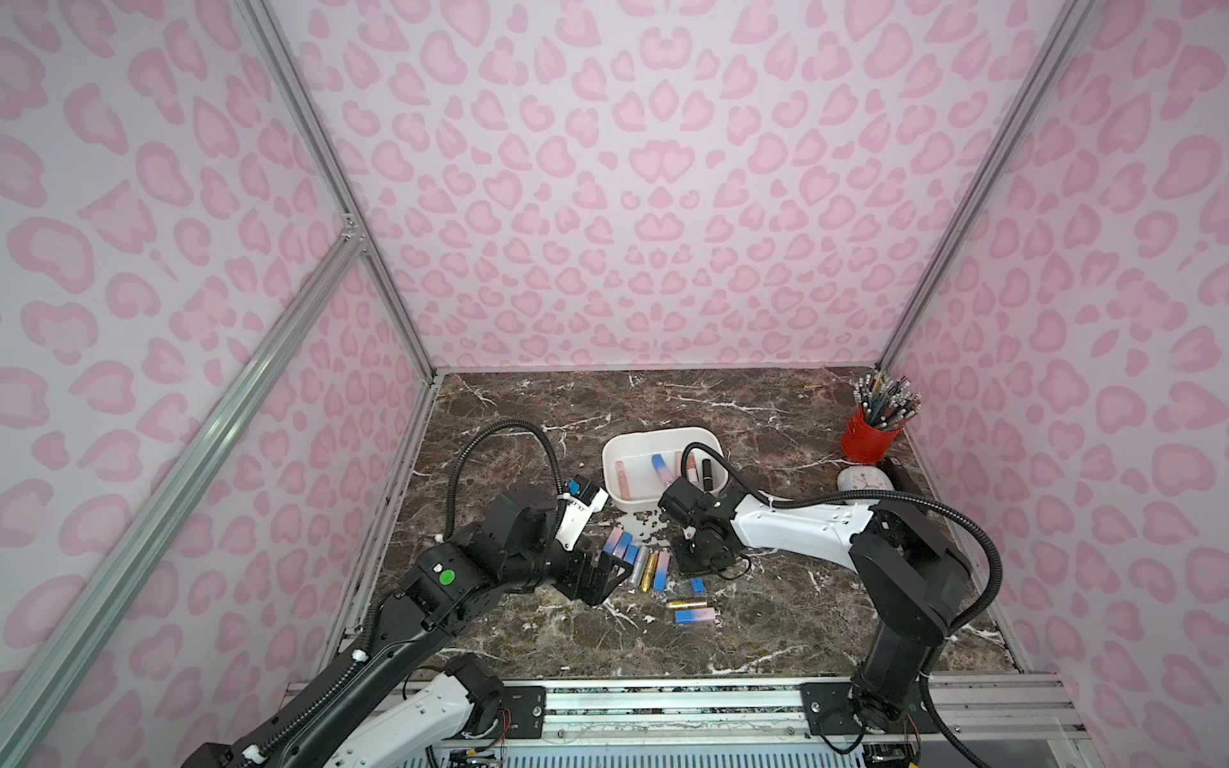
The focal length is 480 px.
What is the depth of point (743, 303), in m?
1.14
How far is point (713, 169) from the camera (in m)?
0.91
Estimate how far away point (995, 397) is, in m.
0.92
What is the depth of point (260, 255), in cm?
74.0
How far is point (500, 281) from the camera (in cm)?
108.0
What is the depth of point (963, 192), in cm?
92.9
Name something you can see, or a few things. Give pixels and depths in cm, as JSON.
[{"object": "bundle of pencils", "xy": [891, 401], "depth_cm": 92.2}, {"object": "aluminium base rail", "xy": [986, 711], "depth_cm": 76.3}]
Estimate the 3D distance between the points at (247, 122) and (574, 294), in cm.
61.7
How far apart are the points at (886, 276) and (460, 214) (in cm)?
93.1
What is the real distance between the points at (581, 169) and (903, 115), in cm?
57.5
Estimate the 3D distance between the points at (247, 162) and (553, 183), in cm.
47.4
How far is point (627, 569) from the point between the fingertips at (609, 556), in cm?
5.2
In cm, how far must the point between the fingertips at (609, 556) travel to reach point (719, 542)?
16.3
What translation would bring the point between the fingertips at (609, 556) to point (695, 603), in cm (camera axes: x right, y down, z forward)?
14.5, 12.8, 14.4
